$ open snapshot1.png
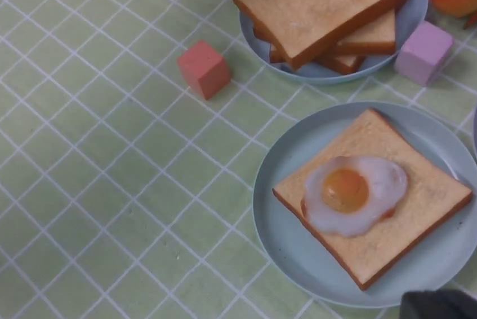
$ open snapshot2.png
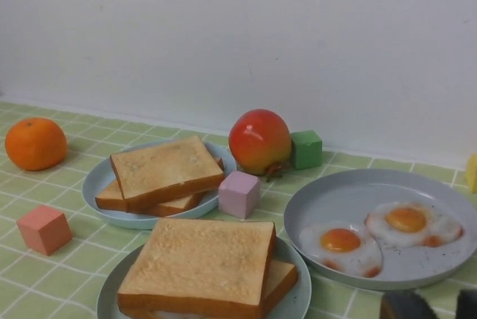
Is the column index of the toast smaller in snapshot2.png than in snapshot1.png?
yes
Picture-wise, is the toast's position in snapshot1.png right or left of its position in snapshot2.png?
right
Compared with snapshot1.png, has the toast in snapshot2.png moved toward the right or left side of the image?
left
